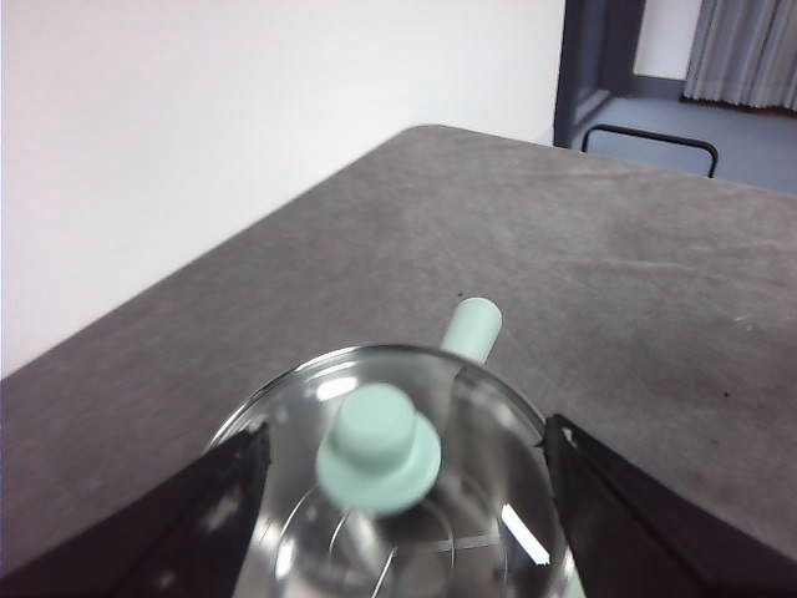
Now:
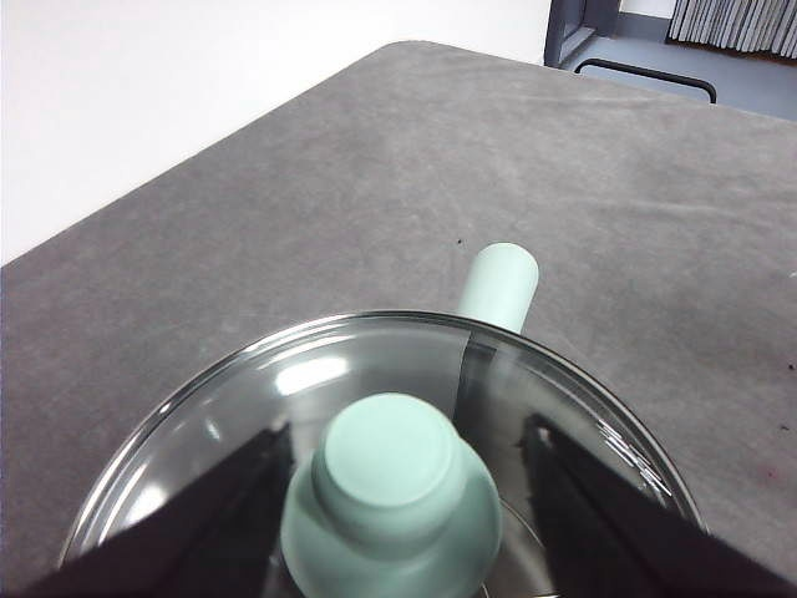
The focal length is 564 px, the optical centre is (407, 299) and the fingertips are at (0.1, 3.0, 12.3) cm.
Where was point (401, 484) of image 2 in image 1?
[377, 429]
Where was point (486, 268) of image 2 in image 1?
[461, 316]
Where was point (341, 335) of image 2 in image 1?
[358, 362]
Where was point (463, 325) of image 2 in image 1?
[438, 355]
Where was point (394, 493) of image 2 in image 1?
[372, 434]
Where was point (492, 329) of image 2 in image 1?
[456, 357]
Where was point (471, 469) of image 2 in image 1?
[419, 426]
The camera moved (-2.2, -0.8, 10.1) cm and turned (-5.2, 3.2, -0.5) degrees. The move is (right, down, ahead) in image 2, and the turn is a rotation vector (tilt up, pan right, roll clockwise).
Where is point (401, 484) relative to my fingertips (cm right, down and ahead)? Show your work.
In image 1: (377, 429)
Lens distortion: small
Without the rotation = (377, 429) rotated by (5.2, -3.2, 0.5) degrees = (345, 376)
Disparity in y = 376 - 484 = -108 px
Pixels from centre = 376 - 299 = 77 px
Depth = (focal length * move down - pixels from centre * move ahead) / disparity = (564 * (-0.8) - 77 * 10.1) / (-108) = (-451.2 - 777.7) / (-108) = -1228.9 / (-108) = 11.4 cm
Right of the camera = (x - centre x) * depth / focal length = (401 - 407) * 11.4 / 564 = -0.1 cm
Down from the camera = (y - centre y) * depth / focal length = (484 - 299) * 11.4 / 564 = 3.7 cm
From the fingertips = (right, down, depth) - fingertips = (-0.1, 3.7, 11.4) - (0.1, 3.0, 12.3) = (-0.2, 0.7, -0.9) cm
Would closing now pinch that exact spot? yes
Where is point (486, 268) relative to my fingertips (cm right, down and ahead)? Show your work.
In image 1: (461, 316)
Lens distortion: small
Without the rotation = (461, 316) rotated by (5.2, -3.2, 0.5) degrees = (429, 265)
Disparity in x = 429 - 486 = -57 px
Pixels from centre = 429 - 407 = 22 px
Depth = (focal length * move right - pixels from centre * move ahead) / disparity = (564 * (-2.2) - 22 * 10.1) / (-57) = (-1240.8 - 222.2) / (-57) = -1463 / (-57) = 25.7 cm
Right of the camera = (x - centre x) * depth / focal length = (486 - 407) * 25.7 / 564 = 3.6 cm
Down from the camera = (y - centre y) * depth / focal length = (268 - 299) * 25.7 / 564 = -1.4 cm
From the fingertips = (right, down, depth) - fingertips = (3.6, -1.4, 25.7) - (0.1, 3.0, 12.3) = (3.5, -4.4, 13.4) cm
Would closing now pinch that exact spot? no
